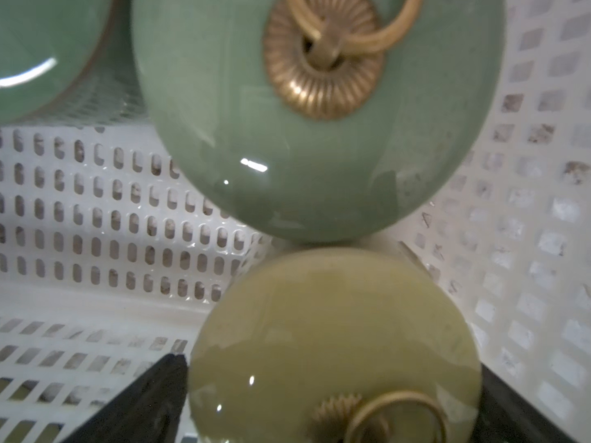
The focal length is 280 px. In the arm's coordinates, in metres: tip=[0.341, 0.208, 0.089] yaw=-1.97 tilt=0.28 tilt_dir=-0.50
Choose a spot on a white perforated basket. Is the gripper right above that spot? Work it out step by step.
White perforated basket: at (85, 256)
Going straight down, the gripper lands at: (316, 278)
Offset right in the image ≈ -0.128 m
Offset up in the image ≈ 0.015 m
Image right, in the arm's axes = (cos(yaw), sin(yaw)) = (cos(-1.97), sin(-1.97)) = (-0.389, -0.921)
Image up, in the arm's axes = (-sin(yaw), cos(yaw)) = (0.921, -0.389)
Move = offset right × image right + offset up × image up = -0.128 × (-0.389, -0.921) + 0.015 × (0.921, -0.389) = (0.064, 0.112) m
New position = tip + move = (0.341, 0.208) + (0.064, 0.112) = (0.405, 0.320) m
Distance to move = √(0.064² + 0.112²) = 0.129 m
Lined up (within 0.02 m)? 0.129 ≥ 0.02, so no
